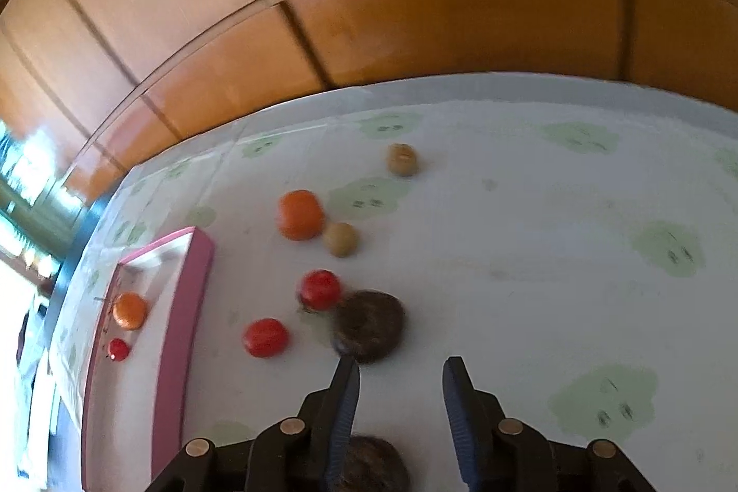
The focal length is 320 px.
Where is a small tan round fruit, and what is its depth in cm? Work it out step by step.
Pixel: (339, 235)
Edge pixels: (340, 223), (340, 257)
Apparent size = 257 - 223 = 34 px
Real size: about 2.4 cm
Depth = focal length * real size / apparent size = 320 * 2.4 / 34 = 22.6 cm
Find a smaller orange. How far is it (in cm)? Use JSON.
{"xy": [127, 307], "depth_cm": 23.7}
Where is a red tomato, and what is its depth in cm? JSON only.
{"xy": [266, 336], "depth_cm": 19.0}
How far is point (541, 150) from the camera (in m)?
0.22
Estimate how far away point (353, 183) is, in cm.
25.8
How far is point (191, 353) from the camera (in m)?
0.22
